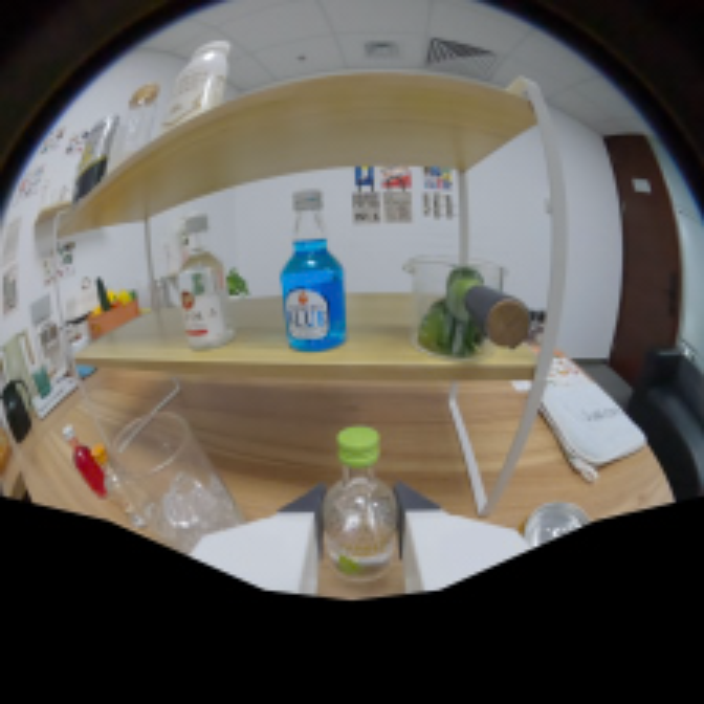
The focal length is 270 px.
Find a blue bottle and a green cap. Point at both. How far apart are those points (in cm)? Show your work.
Blue bottle: pixel (312, 281), depth ~ 15.2 cm
Green cap: pixel (356, 447), depth ~ 9.8 cm
Offset across the image ~ 8.0 cm
Depth offset = 15.2 - 9.8 = 5.4 cm
Total distance = sqrt(offset across the image**2 + depth offset**2) = sqrt(8.0**2 + 5.4**2) = 9.7 cm
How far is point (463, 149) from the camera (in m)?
0.18
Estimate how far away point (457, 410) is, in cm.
35.6
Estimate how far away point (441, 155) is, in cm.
21.2
